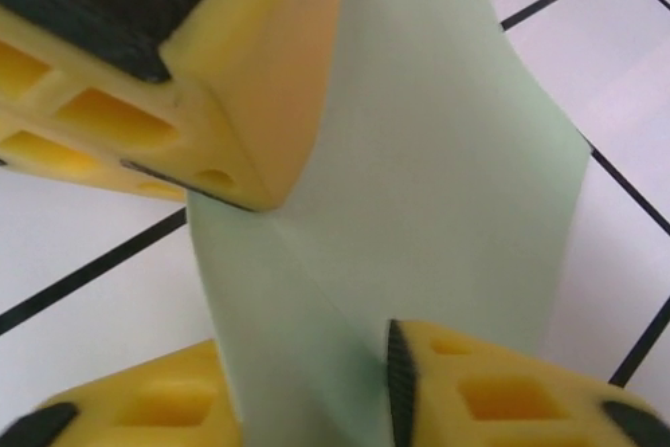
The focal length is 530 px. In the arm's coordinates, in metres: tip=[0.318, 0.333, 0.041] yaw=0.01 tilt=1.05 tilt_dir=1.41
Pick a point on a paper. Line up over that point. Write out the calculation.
Paper: pixel (428, 210)
Going straight down, the gripper lands at: (312, 371)
Error right in the picture ~ 0.033 m
Error up in the picture ~ 0.043 m
Picture right, in the arm's axes = (cos(yaw), sin(yaw)) = (cos(0.01), sin(0.01)) = (1.000, 0.010)
Picture up, in the arm's axes = (-sin(yaw), cos(yaw)) = (-0.010, 1.000)
Move = error right * picture right + error up * picture up = 0.033 * (1.000, 0.010) + 0.043 * (-0.010, 1.000) = (0.033, 0.043) m
Goal = tip + move = (0.318, 0.333) + (0.033, 0.043) = (0.351, 0.376) m
Length of the move = sqrt(0.033**2 + 0.043**2) = 0.054 m
Lined up before moving (within 0.02 m)? 0.054 >= 0.02, so no
